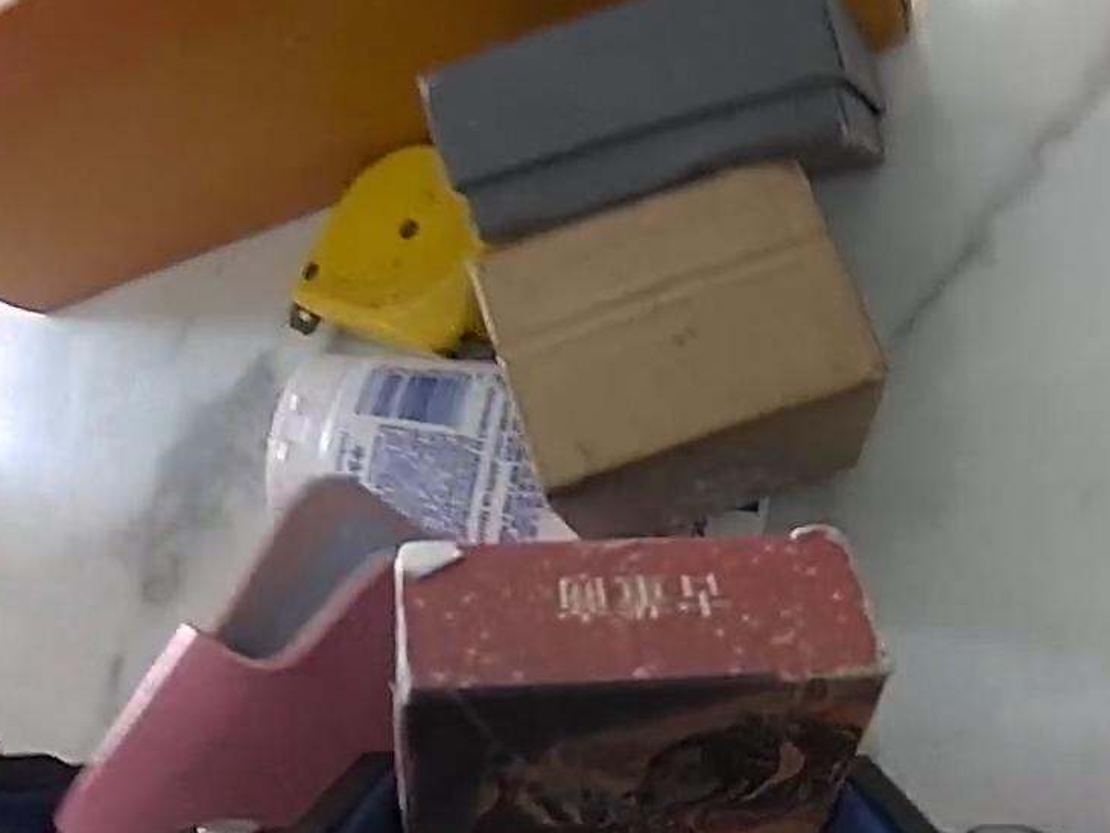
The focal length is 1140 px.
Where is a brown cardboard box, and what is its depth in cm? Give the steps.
Location: (694, 361)
Endpoints: (521, 411), (856, 294)
Size in the image = √((856 − 521)² + (411 − 294)²) = 355 px
Real size ≈ 5.7 cm
Distance from the camera = focal length × real size / size in the image = 1140 × 5.7 / 355 = 18.3 cm
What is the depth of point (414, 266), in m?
0.263
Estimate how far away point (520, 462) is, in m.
0.242
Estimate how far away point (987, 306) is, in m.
0.229
